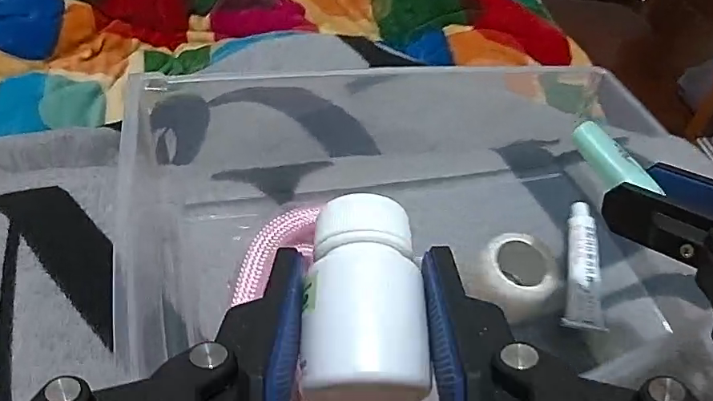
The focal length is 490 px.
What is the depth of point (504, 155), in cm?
29.5
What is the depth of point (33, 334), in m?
0.162
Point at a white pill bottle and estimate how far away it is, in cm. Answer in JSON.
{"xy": [364, 303], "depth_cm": 9.6}
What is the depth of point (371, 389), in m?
0.086
